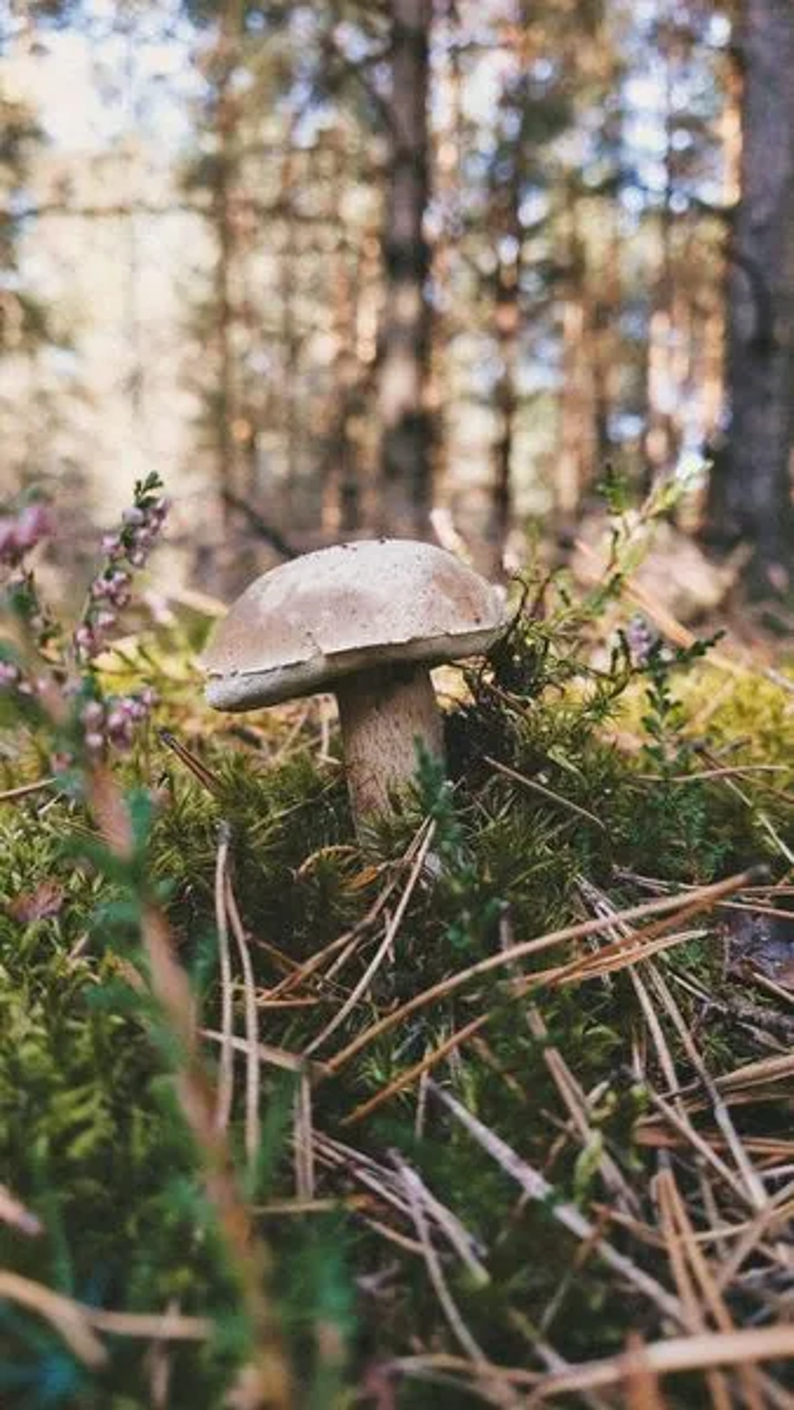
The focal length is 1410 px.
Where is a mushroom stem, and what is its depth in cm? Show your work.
Position in the image: (386, 732)
Edges: (360, 830), (402, 666)
Apparent size = √((402 - 360)² + (830 - 666)²) = 169 px
Actual size ≈ 3.7 cm
Depth = focal length · actual size / apparent size = 1410 · 3.7 / 169 = 30.9 cm
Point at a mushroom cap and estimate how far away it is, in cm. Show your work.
Position in the image: (348, 621)
Edges: (203, 659), (489, 583)
Apparent size = √((489 - 203)² + (659 - 583)²) = 296 px
Actual size ≈ 6.0 cm
Depth = focal length · actual size / apparent size = 1410 · 6.0 / 296 = 28.6 cm
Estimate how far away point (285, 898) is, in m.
0.292
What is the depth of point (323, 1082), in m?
0.253
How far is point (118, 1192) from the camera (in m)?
0.224
